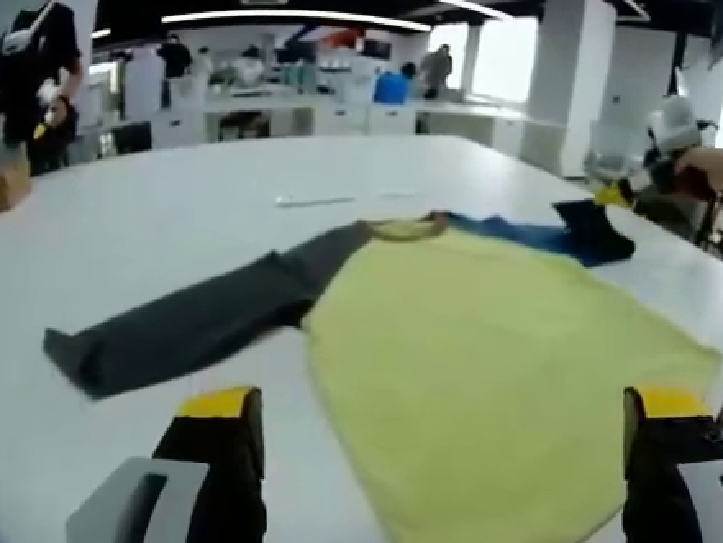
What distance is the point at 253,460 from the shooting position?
0.085 m

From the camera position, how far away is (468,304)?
1.070ft

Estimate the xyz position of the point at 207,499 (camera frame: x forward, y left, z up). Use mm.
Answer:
(61, 38, -51)

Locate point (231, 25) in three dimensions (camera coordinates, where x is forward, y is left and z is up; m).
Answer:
(4.933, 2.690, 4.317)

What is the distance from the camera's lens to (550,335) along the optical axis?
0.928 ft

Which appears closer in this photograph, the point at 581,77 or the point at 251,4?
the point at 581,77

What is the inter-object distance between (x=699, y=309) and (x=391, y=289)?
1.346ft

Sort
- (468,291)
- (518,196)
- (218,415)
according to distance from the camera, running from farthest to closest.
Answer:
(518,196), (468,291), (218,415)

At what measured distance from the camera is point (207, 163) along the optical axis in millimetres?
770

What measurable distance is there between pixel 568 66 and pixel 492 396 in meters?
4.609

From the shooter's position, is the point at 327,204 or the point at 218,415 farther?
the point at 327,204

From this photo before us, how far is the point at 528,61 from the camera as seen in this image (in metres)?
4.173

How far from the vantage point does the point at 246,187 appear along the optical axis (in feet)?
2.007

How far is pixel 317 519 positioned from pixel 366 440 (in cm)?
6.4

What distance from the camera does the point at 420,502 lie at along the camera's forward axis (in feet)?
0.539

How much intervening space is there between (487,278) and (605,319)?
0.140 m

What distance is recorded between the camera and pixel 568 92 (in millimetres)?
3296

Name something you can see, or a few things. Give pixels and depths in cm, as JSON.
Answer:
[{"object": "long-sleeved garment", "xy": [499, 386], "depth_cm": 23.7}, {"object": "dark grey sleeve", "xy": [187, 330], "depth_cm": 28.2}, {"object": "large white round-edged worktop", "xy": [148, 228], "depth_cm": 45.5}]
